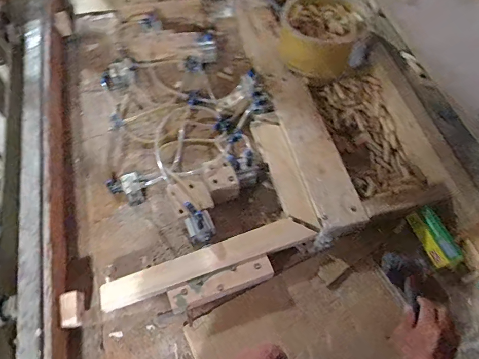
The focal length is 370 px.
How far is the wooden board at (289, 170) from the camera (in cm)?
84.2
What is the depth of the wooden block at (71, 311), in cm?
69.9
